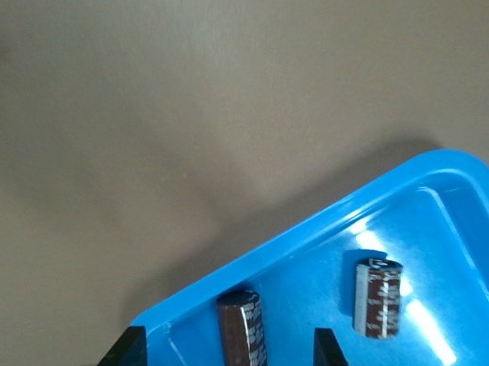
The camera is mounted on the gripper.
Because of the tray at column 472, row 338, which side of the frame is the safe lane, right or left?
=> left
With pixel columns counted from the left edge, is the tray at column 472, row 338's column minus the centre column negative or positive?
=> positive
